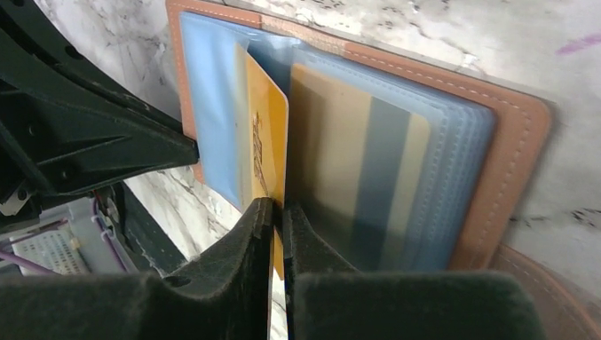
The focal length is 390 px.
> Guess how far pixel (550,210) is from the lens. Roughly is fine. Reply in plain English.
9cm from the camera.
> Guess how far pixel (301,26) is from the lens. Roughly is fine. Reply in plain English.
13cm from the camera.
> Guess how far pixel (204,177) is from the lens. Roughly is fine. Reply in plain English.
21cm from the camera.
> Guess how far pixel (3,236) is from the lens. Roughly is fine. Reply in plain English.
75cm from the camera.
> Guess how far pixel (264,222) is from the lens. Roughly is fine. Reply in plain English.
12cm from the camera.
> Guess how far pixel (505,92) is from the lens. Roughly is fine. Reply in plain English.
9cm from the camera.
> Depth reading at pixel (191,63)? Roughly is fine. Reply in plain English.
About 18cm from the camera.
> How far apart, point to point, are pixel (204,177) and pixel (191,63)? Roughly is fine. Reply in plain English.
Roughly 7cm.
